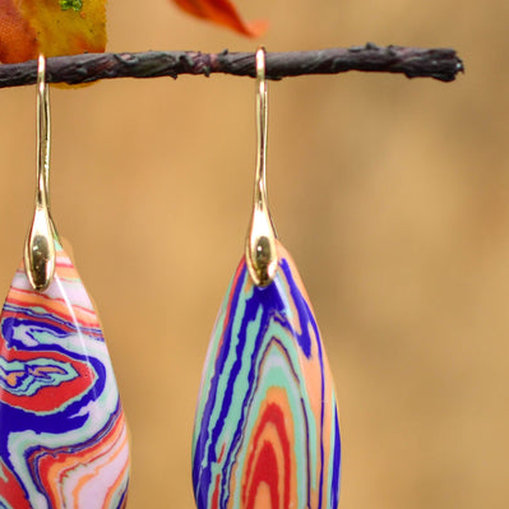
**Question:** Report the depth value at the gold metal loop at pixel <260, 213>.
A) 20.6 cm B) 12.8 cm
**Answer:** B)

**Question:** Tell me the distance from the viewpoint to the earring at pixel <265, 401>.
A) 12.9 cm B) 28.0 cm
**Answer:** A)

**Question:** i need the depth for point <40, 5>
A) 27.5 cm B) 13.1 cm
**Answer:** B)

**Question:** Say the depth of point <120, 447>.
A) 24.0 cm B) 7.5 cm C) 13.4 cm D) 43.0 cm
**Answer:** C)

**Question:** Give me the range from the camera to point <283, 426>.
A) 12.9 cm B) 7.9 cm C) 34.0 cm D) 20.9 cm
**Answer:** A)

